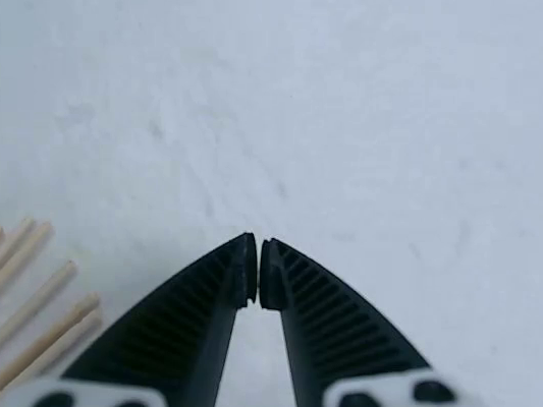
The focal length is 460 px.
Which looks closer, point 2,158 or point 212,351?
point 212,351

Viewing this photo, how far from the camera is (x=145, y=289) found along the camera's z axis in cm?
22.0

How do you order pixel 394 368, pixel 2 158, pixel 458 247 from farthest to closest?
pixel 2 158
pixel 458 247
pixel 394 368

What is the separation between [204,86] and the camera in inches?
9.26

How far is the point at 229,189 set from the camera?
0.733 ft

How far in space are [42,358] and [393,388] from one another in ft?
0.638

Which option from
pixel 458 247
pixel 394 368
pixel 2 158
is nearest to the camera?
pixel 394 368

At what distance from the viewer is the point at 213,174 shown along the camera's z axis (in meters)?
0.226

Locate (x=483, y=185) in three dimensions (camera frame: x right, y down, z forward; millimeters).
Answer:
(97, -8, 207)

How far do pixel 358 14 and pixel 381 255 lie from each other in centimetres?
12.3

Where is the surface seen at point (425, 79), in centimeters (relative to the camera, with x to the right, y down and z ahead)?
(7.5, -6.0, 22.0)

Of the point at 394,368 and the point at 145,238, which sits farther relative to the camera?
the point at 145,238

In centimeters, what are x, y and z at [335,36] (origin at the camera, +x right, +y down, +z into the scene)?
(3.3, -8.5, 23.1)

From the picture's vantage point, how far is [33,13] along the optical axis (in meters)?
0.258

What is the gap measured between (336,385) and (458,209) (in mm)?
148

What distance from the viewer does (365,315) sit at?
102mm

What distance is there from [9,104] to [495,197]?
9.83 inches

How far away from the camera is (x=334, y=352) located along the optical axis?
0.092 m

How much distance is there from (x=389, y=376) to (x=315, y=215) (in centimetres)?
13.5

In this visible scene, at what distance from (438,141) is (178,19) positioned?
5.84 inches

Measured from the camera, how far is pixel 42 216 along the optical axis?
23.4 centimetres

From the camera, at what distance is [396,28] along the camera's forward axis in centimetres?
22.7
